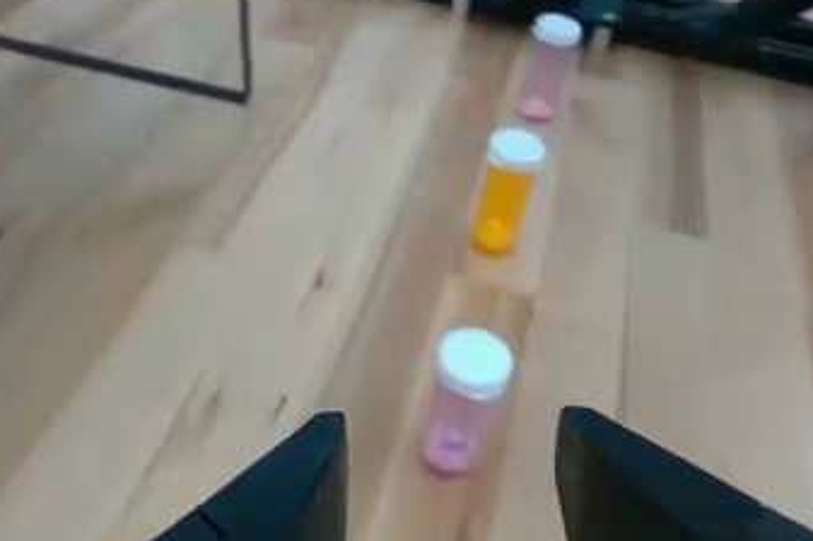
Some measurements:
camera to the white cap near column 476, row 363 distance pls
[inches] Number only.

10.6

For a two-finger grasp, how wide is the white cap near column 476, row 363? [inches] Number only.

1.0

